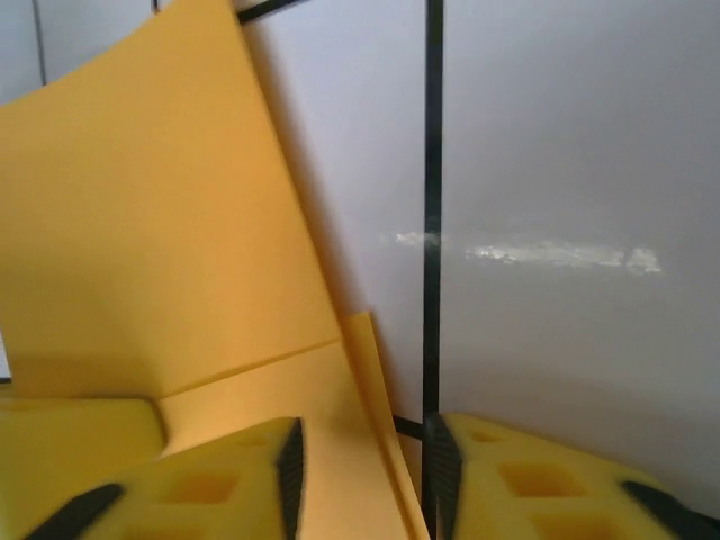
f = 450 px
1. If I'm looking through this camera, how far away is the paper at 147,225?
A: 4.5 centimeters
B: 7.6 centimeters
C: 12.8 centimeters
C
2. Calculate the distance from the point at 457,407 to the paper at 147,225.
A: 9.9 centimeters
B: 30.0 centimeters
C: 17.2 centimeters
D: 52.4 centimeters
A
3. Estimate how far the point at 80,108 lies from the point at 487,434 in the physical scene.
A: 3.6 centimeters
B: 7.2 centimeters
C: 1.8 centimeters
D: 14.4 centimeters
D
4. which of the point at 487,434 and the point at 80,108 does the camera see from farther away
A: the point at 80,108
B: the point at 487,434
A
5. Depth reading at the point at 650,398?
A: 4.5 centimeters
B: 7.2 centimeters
B
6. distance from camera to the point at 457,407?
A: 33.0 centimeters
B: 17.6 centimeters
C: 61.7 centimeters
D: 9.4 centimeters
D
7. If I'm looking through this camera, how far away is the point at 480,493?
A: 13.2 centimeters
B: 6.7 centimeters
B
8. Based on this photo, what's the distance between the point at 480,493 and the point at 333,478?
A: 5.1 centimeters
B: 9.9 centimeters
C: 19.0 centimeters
A
